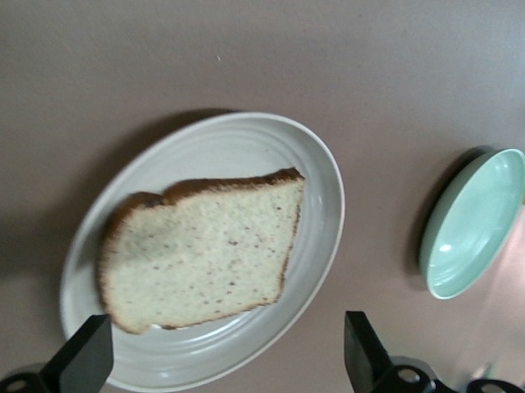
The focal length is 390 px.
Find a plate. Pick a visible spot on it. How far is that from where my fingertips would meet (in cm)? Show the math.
Where the fingertips would meet: at (230, 322), depth ≈ 16.4 cm
Plate: at (476, 210), depth ≈ 49.7 cm
Forward = object depth - fingertip depth = 49.7 - 16.4 = 33.3 cm
Right of the fingertips ≈ 29.2 cm
Down from the fingertips ≈ -1.6 cm
Total distance = √(forward² + right² + down²) = √(33.3² + 29.2² + (-1.6)²) = 44.3 cm
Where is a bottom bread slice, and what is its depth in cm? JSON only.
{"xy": [195, 254], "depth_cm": 24.5}
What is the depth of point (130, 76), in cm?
20.1
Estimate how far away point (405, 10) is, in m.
0.300
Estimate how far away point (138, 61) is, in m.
0.201
